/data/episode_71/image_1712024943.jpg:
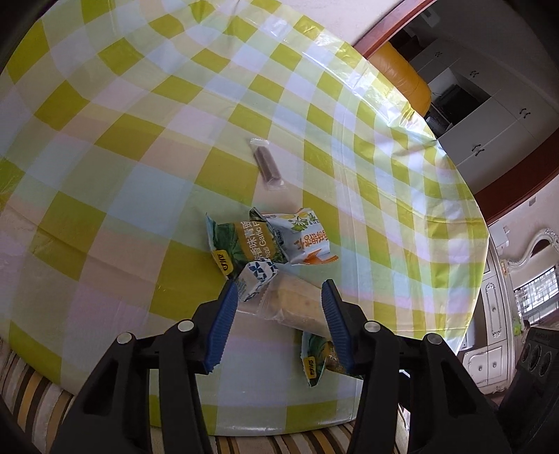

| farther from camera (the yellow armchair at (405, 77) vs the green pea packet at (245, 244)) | The yellow armchair |
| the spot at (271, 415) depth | 0.12 m |
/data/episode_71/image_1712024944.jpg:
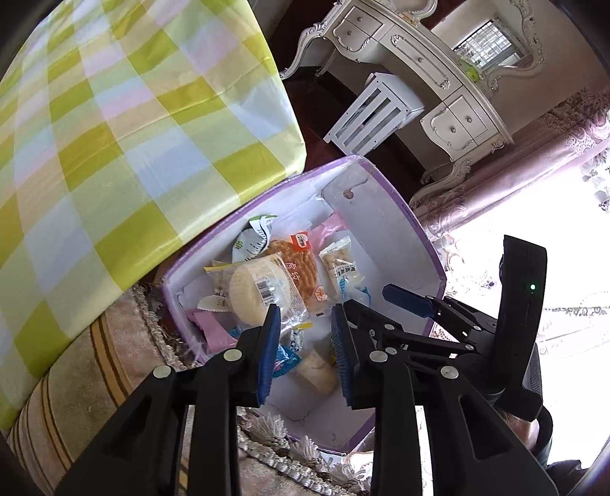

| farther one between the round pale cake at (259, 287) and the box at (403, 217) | The box |
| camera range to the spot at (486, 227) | 0.89 m |
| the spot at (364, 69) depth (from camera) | 1.23 m |
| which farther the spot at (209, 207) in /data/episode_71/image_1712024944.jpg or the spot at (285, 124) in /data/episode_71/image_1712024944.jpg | The spot at (285, 124) in /data/episode_71/image_1712024944.jpg |
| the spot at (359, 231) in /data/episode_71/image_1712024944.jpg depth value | 0.40 m |
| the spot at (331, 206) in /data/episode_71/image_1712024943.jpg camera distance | 0.26 m |
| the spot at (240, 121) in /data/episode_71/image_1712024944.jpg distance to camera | 0.20 m |
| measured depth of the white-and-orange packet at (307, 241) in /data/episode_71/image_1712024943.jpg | 0.17 m |
